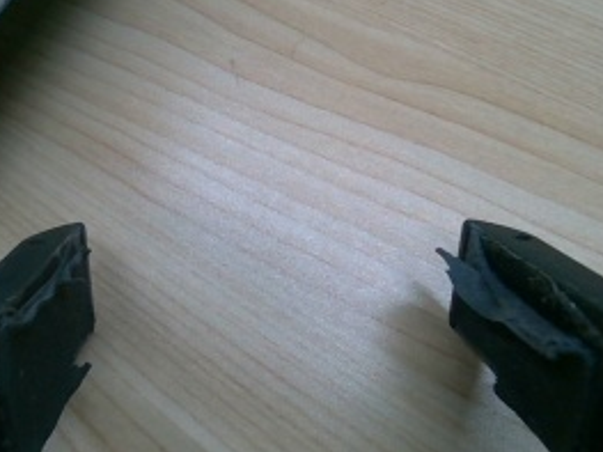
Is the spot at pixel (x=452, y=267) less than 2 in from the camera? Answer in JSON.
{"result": false}
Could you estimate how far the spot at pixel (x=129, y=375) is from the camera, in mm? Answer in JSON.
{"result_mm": 95}
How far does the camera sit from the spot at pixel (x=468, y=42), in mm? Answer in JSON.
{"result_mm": 152}
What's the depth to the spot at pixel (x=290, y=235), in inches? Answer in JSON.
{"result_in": 4}
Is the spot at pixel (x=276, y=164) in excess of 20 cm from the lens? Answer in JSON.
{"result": false}
